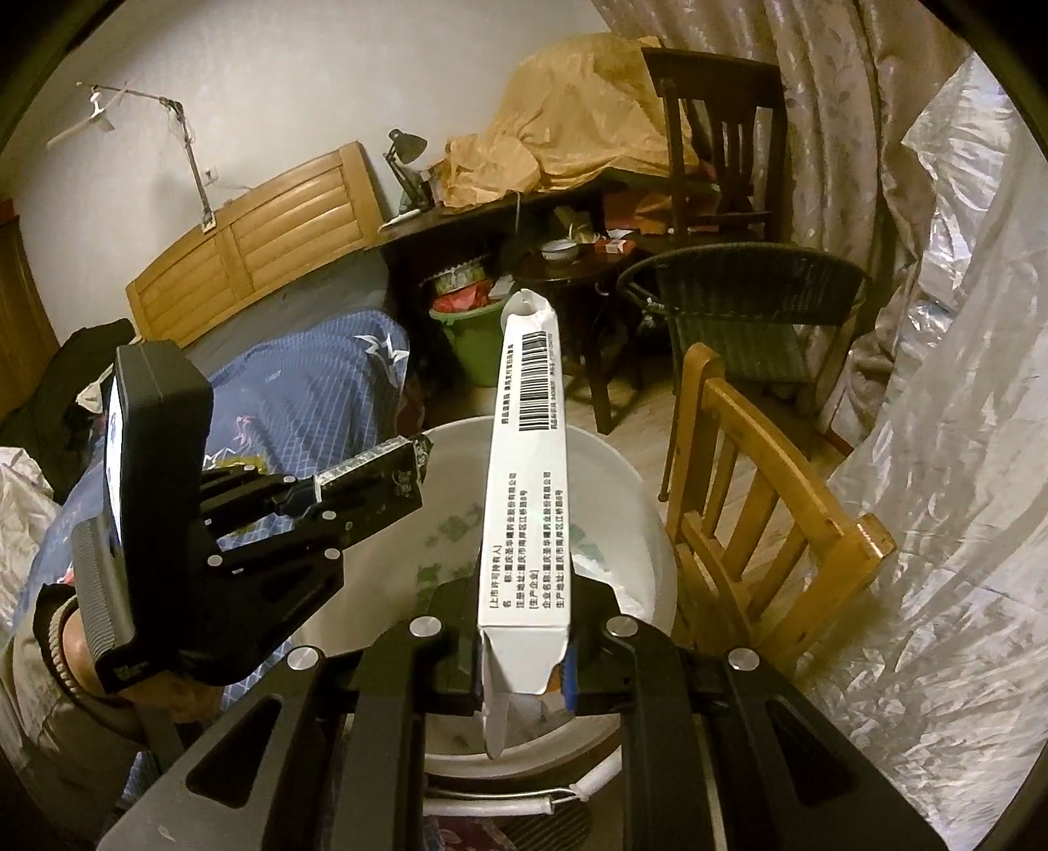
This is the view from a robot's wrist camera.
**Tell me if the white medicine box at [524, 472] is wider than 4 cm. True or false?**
false

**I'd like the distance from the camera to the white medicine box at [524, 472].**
It's about 10.6 cm away.

